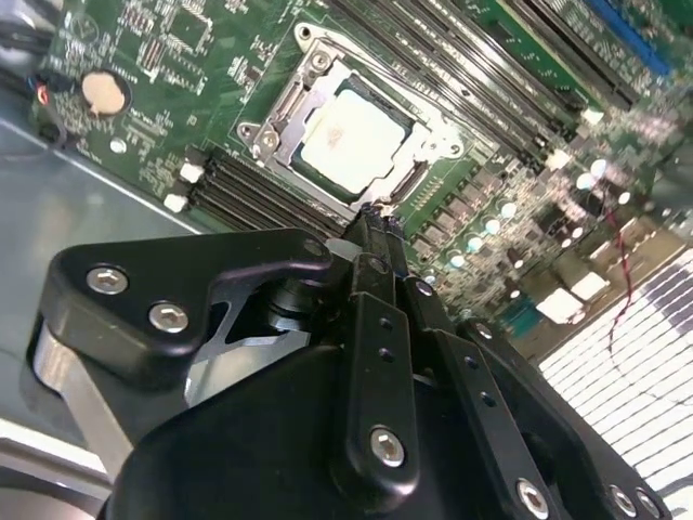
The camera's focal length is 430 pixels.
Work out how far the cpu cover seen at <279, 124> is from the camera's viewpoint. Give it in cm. 21.6 centimetres.
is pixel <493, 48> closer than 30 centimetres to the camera Yes.
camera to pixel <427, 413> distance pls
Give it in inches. 3.2 inches.
